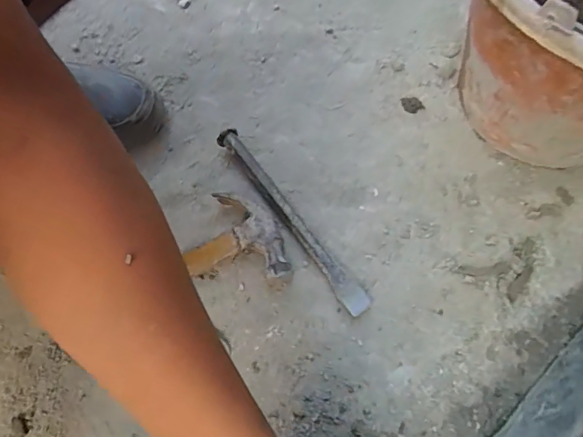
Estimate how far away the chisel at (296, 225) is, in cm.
43.9
